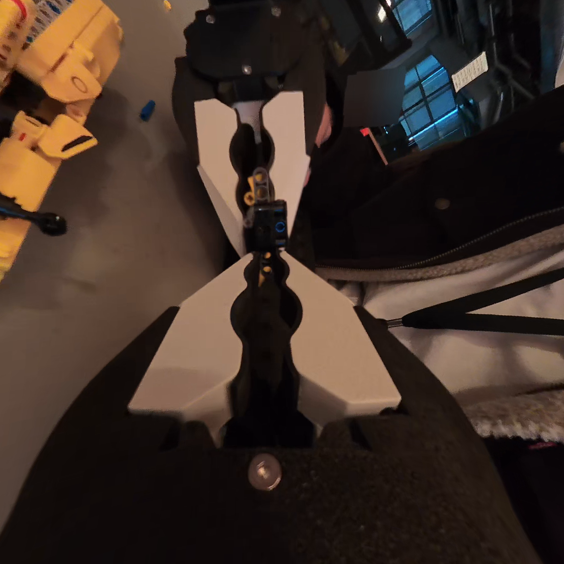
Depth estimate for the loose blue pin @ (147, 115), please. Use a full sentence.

The depth at the loose blue pin @ (147, 115) is 20.3 cm.

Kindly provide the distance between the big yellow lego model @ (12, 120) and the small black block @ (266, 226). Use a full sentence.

The segment joining the big yellow lego model @ (12, 120) and the small black block @ (266, 226) has a length of 10.0 cm.

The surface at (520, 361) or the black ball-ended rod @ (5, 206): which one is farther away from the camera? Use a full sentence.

In this photo, of the surface at (520, 361) and the black ball-ended rod @ (5, 206), the more distant one is the surface at (520, 361).

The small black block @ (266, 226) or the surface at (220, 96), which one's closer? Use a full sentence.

Checking the surface at (220, 96) against the small black block @ (266, 226), the one with less depth is the small black block @ (266, 226).

